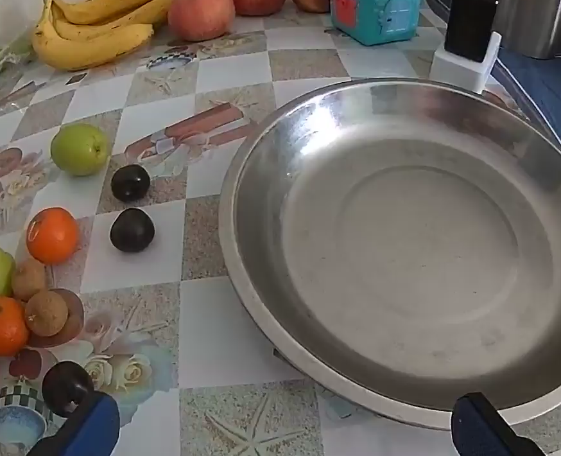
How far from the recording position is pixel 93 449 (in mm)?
80

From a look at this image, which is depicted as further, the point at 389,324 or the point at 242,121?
the point at 242,121

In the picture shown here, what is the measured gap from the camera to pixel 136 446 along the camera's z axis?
0.517 ft

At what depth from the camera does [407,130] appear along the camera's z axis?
0.882ft

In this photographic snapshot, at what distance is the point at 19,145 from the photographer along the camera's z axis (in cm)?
31.7

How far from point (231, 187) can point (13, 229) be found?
0.606 ft

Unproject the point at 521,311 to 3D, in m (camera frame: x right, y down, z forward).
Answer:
(0.134, 0.042, 0.185)

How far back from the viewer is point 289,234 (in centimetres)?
22.3

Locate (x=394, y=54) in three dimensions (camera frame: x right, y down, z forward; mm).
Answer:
(110, -174, 352)

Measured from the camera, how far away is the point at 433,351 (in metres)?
0.177

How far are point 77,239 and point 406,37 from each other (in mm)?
359

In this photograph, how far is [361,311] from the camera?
7.62 inches

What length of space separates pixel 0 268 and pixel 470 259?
283 millimetres

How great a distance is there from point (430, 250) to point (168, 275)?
15.0 centimetres

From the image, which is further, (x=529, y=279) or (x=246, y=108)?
(x=246, y=108)

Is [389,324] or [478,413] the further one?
[389,324]

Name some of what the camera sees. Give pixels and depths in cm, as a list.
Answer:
- metal plate (420, 252): 21.3 cm
- kettle (527, 1): 33.4 cm

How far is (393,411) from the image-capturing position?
0.132m
